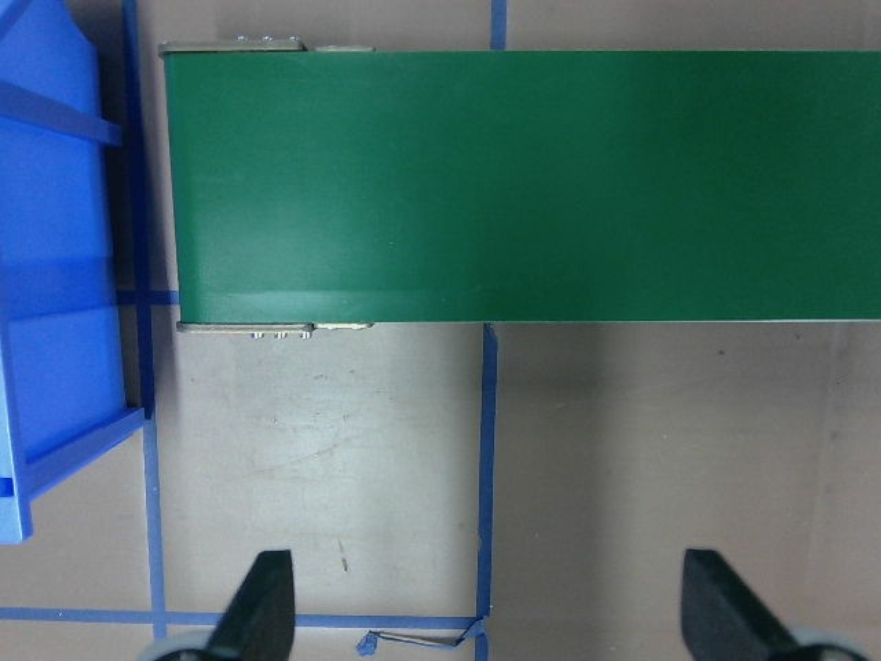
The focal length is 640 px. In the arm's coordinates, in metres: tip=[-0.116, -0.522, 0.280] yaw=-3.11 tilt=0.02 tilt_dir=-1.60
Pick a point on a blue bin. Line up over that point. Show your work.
Blue bin: pixel (65, 413)
Spot straight below the gripper: (464, 377)
Gap right in the image ≈ -0.234 m
Gap up in the image ≈ -0.006 m
Image right, in the arm's axes = (cos(yaw), sin(yaw)) = (cos(-3.11), sin(-3.11)) = (-1.000, -0.032)
Image up, in the arm's axes = (-sin(yaw), cos(yaw)) = (0.032, -1.000)
Move = gap right · image right + gap up · image up = -0.234 · (-1.000, -0.032) + (-0.006) · (0.032, -1.000) = (0.234, 0.013) m
New position = tip + move = (-0.116, -0.522) + (0.234, 0.013) = (0.118, -0.509) m
Length of the move = √(0.234² + 0.013²) = 0.234 m
Lined up already (within 0.02 m)? 0.234 ≥ 0.02, so no
